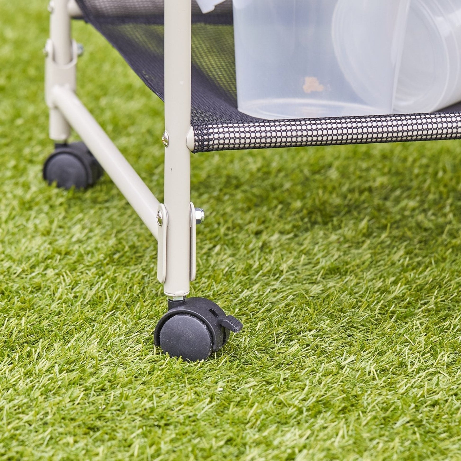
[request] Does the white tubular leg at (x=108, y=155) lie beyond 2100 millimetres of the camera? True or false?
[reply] false
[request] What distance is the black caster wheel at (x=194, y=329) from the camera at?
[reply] about 727 millimetres
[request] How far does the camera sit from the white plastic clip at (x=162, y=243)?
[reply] about 731 millimetres
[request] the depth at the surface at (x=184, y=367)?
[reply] about 734 millimetres
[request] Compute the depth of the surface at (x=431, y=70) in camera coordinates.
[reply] about 770 millimetres
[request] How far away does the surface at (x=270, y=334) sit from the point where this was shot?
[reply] about 789 millimetres
